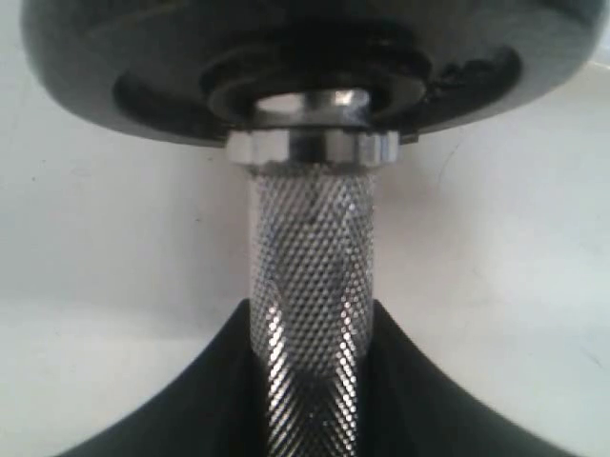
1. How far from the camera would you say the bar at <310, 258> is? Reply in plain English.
Roughly 8.1 cm.
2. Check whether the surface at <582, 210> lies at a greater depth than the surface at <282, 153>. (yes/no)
yes
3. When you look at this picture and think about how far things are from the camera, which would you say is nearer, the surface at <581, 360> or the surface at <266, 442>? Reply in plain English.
It's the surface at <266, 442>.
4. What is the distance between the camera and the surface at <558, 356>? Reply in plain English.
It's 16.2 cm away.
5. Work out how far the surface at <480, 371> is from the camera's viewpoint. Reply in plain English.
15.8 cm, roughly.
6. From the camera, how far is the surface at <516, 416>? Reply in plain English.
16.2 cm.
